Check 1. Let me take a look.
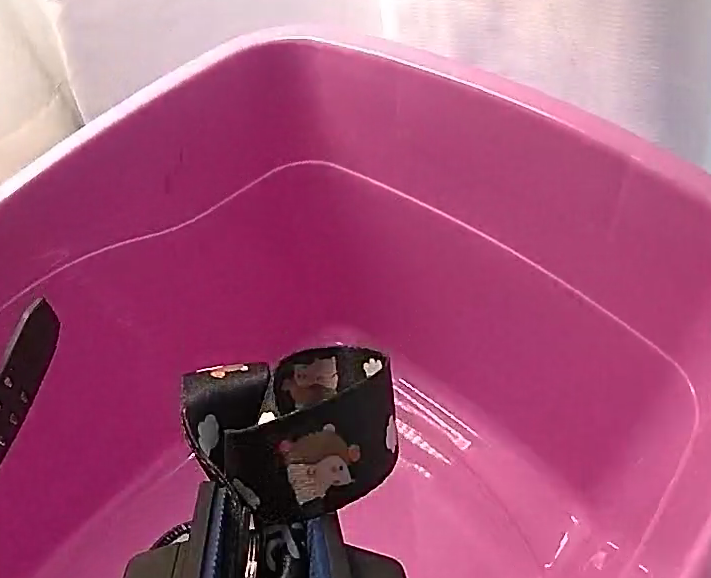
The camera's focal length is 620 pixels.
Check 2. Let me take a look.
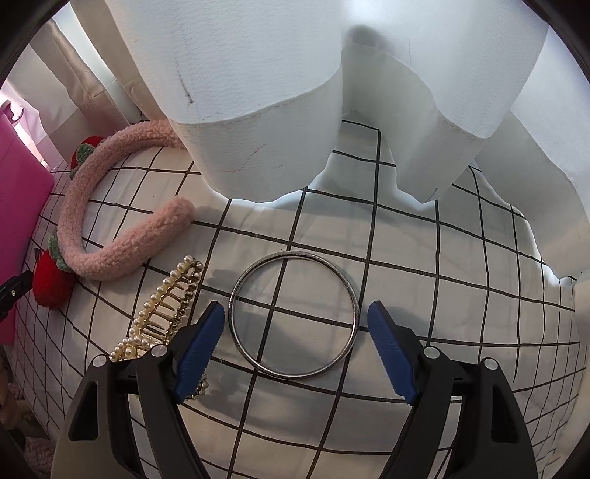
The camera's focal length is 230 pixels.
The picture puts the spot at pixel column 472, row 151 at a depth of 8.0 centimetres.
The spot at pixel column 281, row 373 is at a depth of 11.3 centimetres.
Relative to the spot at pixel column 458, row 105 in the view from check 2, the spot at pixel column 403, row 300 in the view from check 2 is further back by 5.7 centimetres.
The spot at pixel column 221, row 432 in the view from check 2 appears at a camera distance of 10.1 centimetres.
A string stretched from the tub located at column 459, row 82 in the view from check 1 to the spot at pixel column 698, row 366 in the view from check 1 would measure 12.8 centimetres.
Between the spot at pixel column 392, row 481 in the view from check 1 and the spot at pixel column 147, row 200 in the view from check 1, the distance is 18.5 centimetres.
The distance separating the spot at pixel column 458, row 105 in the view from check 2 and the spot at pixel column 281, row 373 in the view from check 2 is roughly 16.1 centimetres.
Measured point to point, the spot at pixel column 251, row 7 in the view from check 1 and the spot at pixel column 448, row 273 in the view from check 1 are 17.9 centimetres apart.
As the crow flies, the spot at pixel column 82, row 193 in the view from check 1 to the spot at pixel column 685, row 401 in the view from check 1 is 24.0 centimetres.
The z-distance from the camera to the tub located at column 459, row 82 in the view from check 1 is 21.3 centimetres.
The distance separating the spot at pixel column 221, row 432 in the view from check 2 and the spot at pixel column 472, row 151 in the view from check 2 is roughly 21.0 centimetres.
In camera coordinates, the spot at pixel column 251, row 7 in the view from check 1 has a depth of 31.2 centimetres.
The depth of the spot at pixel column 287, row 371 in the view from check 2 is 11.3 centimetres.
